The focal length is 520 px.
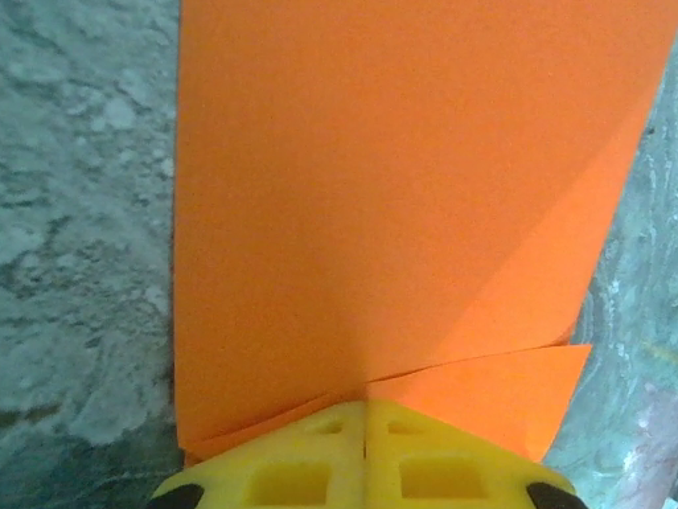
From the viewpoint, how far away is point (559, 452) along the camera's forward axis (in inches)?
6.49

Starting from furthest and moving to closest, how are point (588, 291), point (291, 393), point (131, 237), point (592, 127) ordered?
point (588, 291) > point (592, 127) > point (291, 393) > point (131, 237)

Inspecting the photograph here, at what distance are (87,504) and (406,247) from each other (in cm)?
5.6

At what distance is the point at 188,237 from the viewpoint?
0.201 ft

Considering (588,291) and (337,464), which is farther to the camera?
(588,291)

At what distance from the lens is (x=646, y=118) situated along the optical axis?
119mm

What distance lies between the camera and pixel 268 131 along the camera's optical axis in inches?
2.45

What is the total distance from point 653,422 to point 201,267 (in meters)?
0.23

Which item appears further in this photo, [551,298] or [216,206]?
[551,298]

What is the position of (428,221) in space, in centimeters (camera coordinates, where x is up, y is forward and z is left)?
(0.5, 8.5, -1.5)

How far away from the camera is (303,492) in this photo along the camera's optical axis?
0.240ft

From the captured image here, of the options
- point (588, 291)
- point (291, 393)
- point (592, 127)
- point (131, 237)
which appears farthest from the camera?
point (588, 291)

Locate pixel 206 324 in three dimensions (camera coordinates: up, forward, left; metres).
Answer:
(-0.009, 0.067, 0.017)

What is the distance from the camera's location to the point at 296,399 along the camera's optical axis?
0.269 feet

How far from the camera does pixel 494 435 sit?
12.7 cm

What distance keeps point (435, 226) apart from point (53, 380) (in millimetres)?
58

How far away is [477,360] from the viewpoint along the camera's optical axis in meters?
0.11

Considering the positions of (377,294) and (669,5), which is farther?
(669,5)

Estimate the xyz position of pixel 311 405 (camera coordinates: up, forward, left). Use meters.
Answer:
(-0.024, 0.085, 0.004)

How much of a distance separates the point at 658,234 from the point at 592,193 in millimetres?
52

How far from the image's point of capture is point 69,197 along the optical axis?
5.3cm

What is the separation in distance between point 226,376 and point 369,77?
0.146ft

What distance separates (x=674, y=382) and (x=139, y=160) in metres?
0.24
